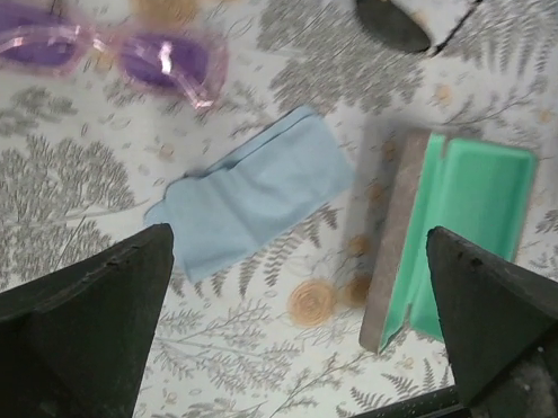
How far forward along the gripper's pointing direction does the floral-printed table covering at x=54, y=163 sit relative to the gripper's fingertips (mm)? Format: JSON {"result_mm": 92}
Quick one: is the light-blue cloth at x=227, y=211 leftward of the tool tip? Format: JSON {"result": true}
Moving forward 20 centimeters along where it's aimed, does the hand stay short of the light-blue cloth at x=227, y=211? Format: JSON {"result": false}
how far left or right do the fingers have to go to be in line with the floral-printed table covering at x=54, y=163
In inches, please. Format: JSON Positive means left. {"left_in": 5.8}
